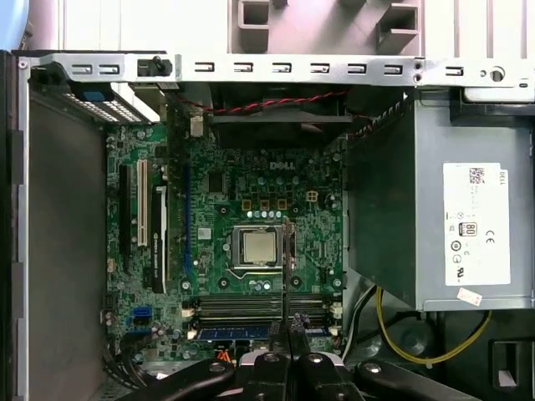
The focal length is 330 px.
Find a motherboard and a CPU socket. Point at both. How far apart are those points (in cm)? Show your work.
Motherboard: at (211, 220), depth ≈ 34.6 cm
CPU socket: at (257, 244), depth ≈ 34.2 cm
Difference across the image ≈ 5.4 cm
Depth difference = 34.6 - 34.2 = 0.4 cm
Straight-line distance = √(difference across the image² + depth difference²) = √(5.4² + 0.4²) = 5.4 cm
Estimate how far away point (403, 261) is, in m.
0.227
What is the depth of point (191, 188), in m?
0.345
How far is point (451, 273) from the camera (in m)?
0.209
